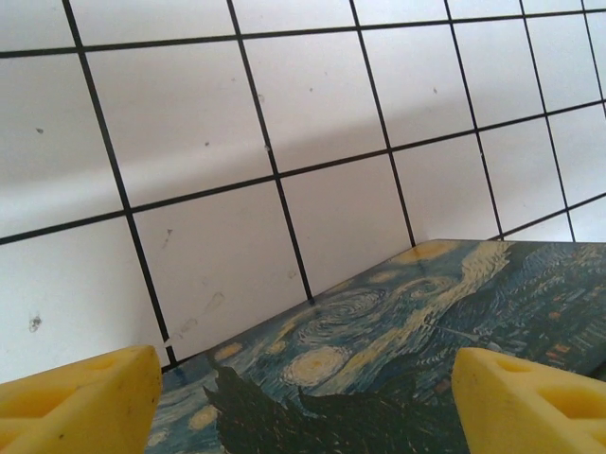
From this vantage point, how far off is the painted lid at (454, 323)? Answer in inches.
~6.7 in
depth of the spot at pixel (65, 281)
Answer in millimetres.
~214 mm
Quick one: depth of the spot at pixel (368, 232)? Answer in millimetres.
~292 mm
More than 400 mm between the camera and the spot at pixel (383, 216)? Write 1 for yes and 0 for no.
0
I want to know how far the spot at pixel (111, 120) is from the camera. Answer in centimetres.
~22.6 cm
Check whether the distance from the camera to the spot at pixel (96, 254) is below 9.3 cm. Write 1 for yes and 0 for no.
0
